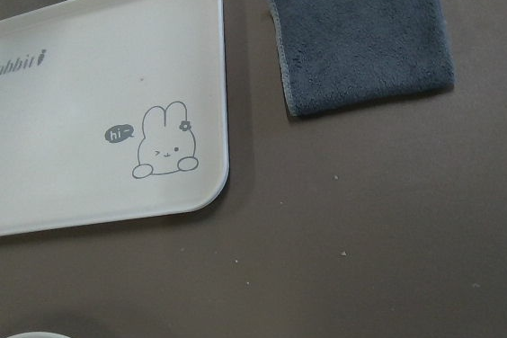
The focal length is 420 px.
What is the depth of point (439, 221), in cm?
27.9
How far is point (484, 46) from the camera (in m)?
0.298
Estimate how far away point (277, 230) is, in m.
0.307
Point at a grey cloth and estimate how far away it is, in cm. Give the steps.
Position in the image: (362, 36)
Endpoints: (278, 50), (443, 18)
Apparent size = sqrt((443 - 278)**2 + (50 - 18)**2) = 168 px
Physical size ~ 12.4 cm
Depth = focal length * physical size / apparent size = 420 * 12.4 / 168 = 31.0 cm
